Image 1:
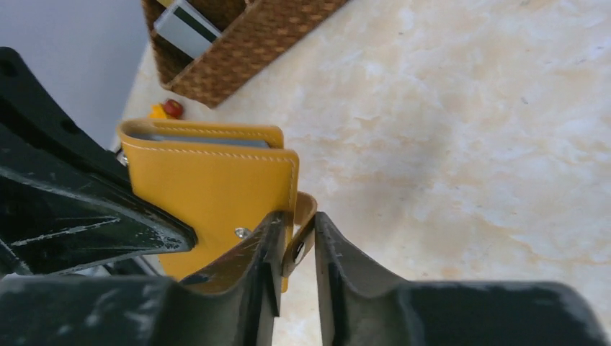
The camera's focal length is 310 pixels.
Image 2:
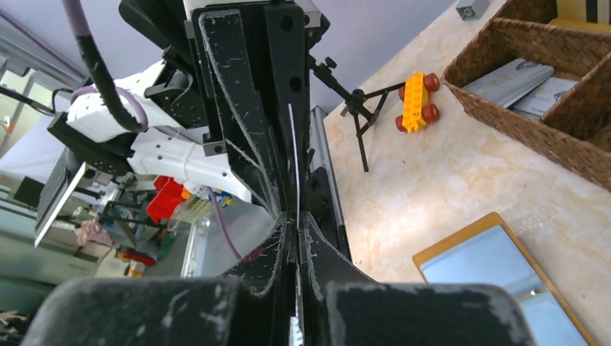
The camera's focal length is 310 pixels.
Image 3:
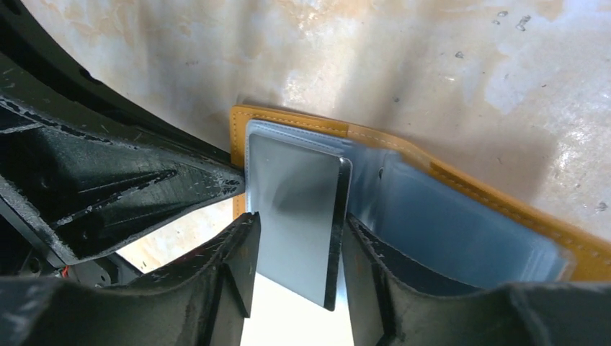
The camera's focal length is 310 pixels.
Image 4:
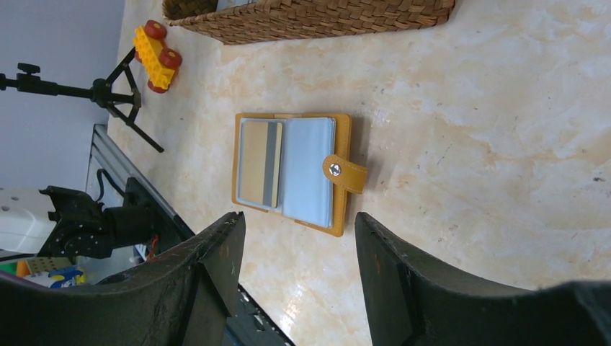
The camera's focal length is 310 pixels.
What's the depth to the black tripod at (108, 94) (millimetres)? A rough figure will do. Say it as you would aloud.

Four hundred sixty-six millimetres.

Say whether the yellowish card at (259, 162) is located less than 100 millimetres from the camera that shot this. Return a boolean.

False

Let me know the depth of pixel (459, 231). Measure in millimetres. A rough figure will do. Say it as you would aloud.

Two hundred eighteen millimetres.

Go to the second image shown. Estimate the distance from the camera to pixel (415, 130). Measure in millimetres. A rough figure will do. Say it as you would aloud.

Four hundred ninety-four millimetres.

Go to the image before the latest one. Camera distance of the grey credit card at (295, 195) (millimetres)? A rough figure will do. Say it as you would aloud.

One hundred forty-three millimetres.

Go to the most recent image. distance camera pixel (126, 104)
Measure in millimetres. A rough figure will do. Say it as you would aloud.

Five hundred eighteen millimetres.

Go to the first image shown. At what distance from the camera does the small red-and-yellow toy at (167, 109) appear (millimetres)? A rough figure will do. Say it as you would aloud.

Four hundred fifty-five millimetres.

